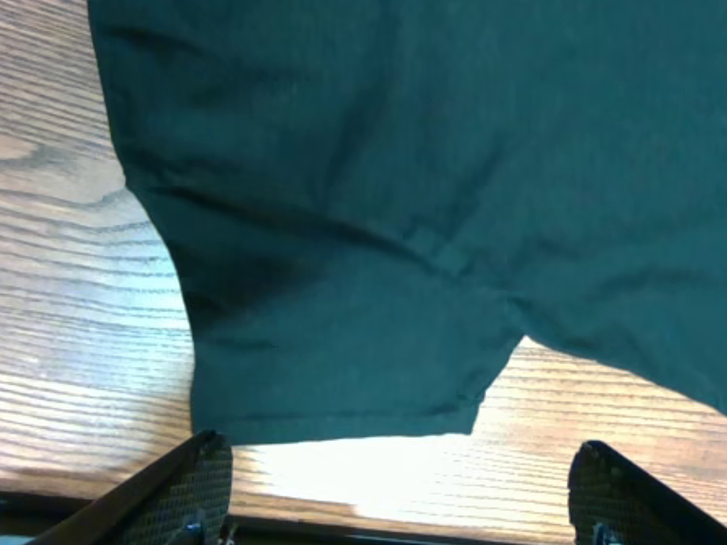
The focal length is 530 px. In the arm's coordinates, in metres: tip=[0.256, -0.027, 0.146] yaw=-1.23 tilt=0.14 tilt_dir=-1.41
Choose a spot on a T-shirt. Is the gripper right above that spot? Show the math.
T-shirt: at (455, 163)
Spot straight below the gripper: (355, 184)
Gap right in the image ≈ 0.045 m
Gap up in the image ≈ 0.008 m
Image right, in the arm's axes = (cos(yaw), sin(yaw)) = (cos(-1.23), sin(-1.23)) = (0.334, -0.942)
Image up, in the arm's axes = (-sin(yaw), cos(yaw)) = (0.942, 0.334)
Move = gap right × image right + gap up × image up = 0.045 × (0.334, -0.942) + 0.008 × (0.942, 0.334) = (0.023, -0.040) m
Goal = tip + move = (0.256, -0.027) + (0.023, -0.040) = (0.279, -0.067) m
Distance to move = √(0.023² + (-0.040)²) = 0.046 m
Lined up (within 0.02 m)? 0.046 ≥ 0.02, so no
